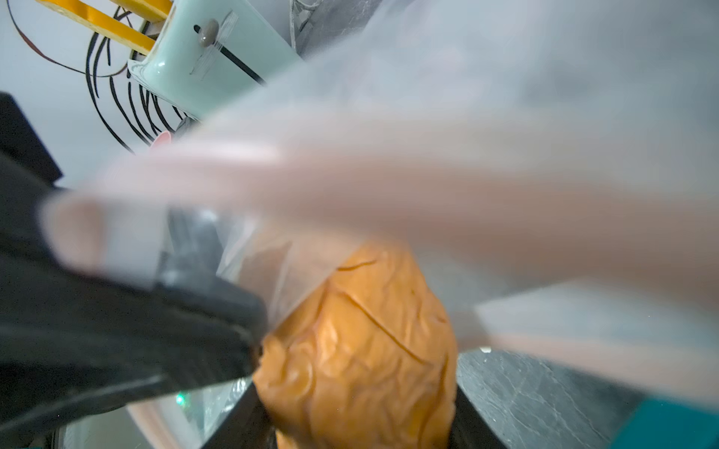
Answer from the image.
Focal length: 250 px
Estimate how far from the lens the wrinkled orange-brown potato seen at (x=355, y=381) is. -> 6 centimetres.
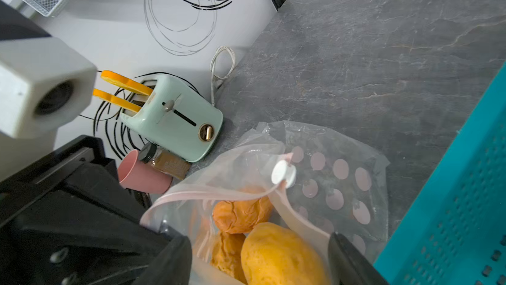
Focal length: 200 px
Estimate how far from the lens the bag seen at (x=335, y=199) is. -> 28 centimetres.
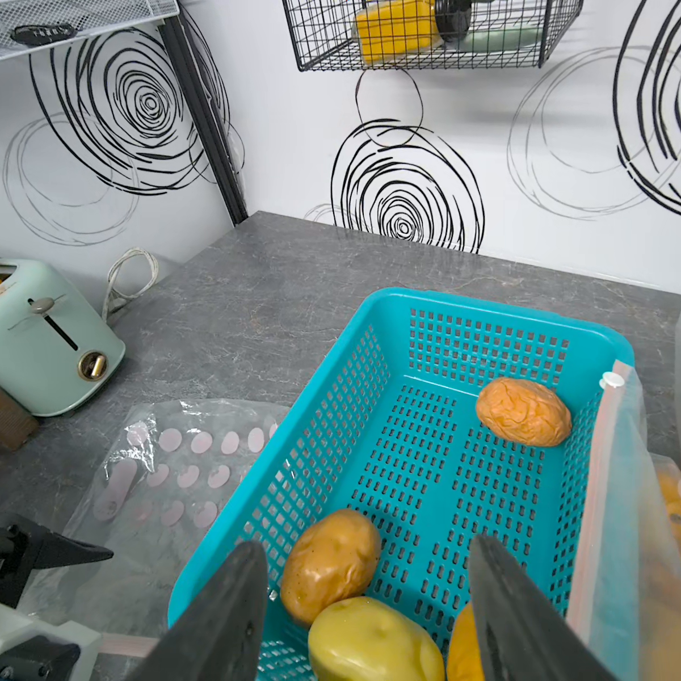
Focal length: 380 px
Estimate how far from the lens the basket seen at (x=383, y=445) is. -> 42 centimetres.
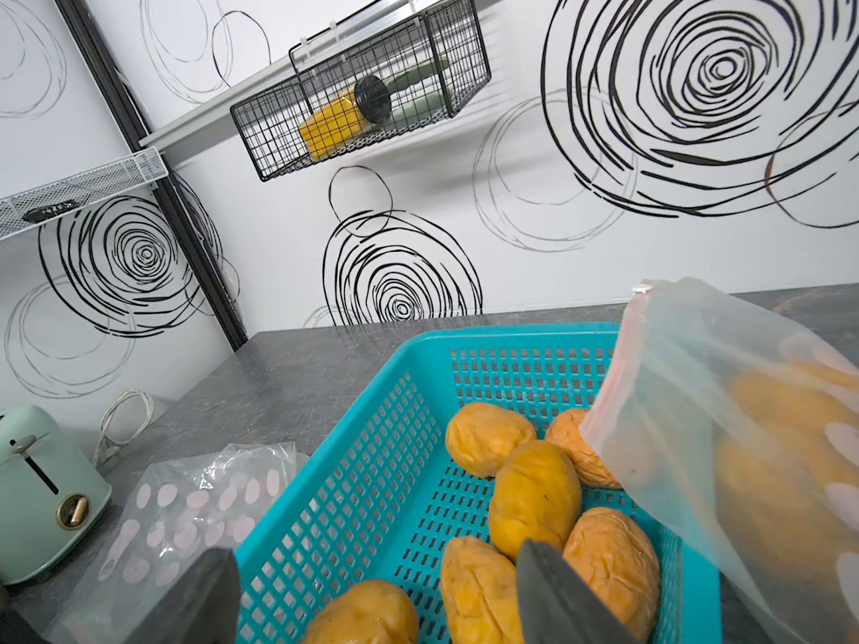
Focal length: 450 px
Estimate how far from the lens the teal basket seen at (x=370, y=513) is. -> 38 centimetres.
